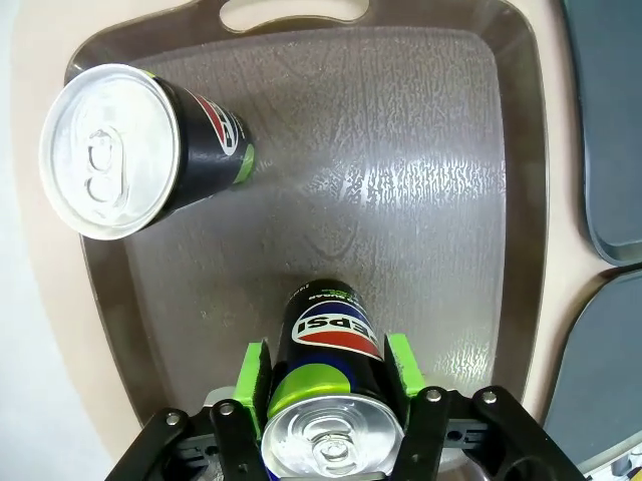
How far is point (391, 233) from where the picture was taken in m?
0.22

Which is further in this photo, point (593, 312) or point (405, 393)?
point (593, 312)

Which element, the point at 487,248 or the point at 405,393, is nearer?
the point at 405,393

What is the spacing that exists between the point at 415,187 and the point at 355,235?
0.05 metres

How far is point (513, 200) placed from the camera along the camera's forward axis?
21.2 cm

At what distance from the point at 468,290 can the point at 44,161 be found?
24.0cm

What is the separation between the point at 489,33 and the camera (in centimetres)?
18.4

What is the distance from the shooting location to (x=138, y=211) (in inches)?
3.67

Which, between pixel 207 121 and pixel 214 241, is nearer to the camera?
pixel 207 121

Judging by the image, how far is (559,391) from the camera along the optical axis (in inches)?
10.08

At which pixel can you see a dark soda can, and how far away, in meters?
[323, 396], 0.099 meters

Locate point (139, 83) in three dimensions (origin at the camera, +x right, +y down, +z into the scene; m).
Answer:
(-0.050, -0.045, 0.086)

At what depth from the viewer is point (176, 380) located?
24.1 cm

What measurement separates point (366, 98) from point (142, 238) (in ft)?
0.54

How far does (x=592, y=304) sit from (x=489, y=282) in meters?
0.11

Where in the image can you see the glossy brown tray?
[401, 170]

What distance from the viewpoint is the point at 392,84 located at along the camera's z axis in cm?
19.6

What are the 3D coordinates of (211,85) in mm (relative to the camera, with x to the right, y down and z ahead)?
(-64, -94, 193)

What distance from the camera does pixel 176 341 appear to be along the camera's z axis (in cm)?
23.3
